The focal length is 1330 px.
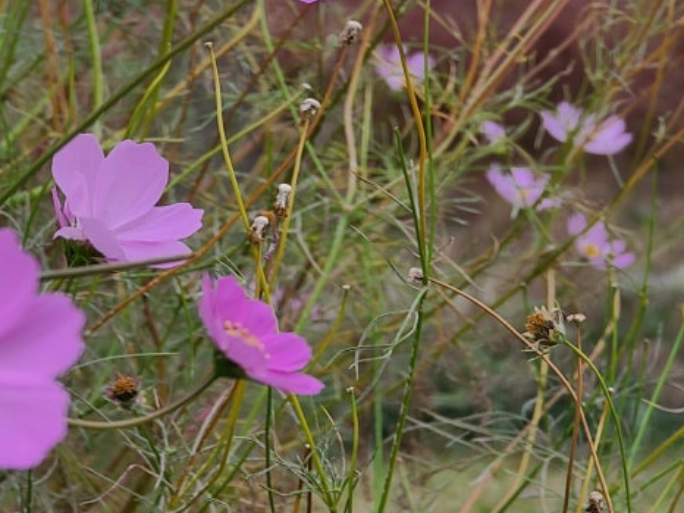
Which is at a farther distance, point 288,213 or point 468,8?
point 468,8

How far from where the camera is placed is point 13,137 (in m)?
0.75

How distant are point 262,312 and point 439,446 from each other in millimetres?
1410

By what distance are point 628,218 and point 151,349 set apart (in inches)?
76.1

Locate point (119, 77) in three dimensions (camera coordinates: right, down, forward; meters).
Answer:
(-0.17, -0.14, 1.03)

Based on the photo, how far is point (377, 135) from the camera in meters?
2.23

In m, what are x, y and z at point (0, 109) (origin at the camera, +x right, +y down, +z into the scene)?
(-0.18, -0.08, 0.71)

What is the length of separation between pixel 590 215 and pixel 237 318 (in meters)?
0.65

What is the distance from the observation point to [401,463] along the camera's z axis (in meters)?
0.94

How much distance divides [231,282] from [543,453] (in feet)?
1.63

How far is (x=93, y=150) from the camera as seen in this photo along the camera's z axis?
40cm

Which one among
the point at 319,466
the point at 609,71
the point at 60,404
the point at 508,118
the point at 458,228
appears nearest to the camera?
the point at 60,404

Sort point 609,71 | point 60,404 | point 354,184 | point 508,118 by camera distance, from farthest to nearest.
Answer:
point 508,118 > point 609,71 > point 354,184 > point 60,404

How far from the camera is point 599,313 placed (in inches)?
70.7

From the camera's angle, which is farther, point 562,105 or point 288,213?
point 562,105

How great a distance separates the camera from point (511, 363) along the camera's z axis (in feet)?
4.85

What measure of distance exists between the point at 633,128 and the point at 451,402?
3.85ft

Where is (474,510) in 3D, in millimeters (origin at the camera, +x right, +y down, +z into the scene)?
(143, 273, 1449)

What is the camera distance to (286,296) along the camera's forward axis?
2.72 ft

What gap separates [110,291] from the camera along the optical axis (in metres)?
0.78

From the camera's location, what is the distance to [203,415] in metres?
0.72

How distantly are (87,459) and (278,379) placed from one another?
0.47 metres

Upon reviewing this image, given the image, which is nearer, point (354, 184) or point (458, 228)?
point (354, 184)
